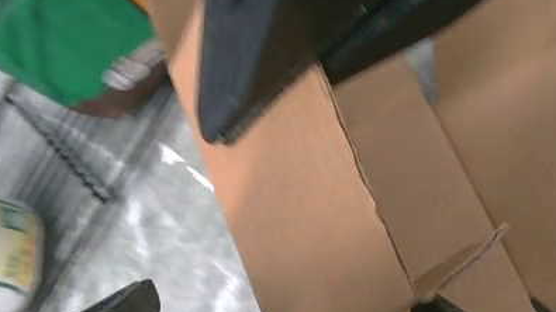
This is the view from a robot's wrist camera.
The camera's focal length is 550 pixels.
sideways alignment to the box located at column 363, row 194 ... right by 1.8 cm
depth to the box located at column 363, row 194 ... 11.5 cm
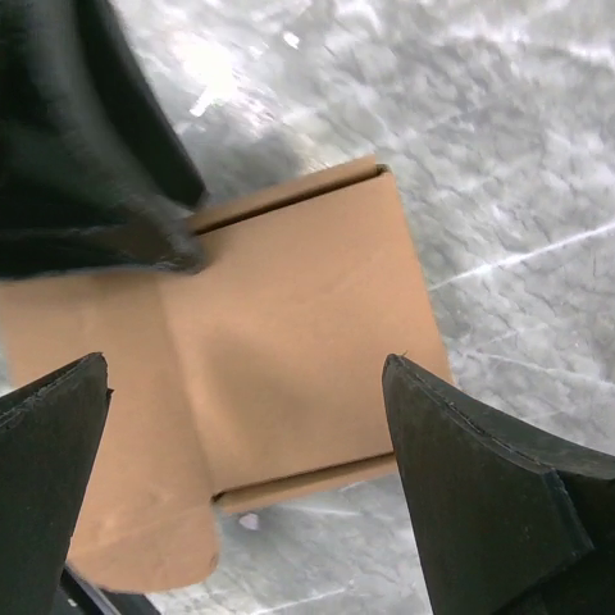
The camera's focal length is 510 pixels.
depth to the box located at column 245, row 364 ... 19.5 cm
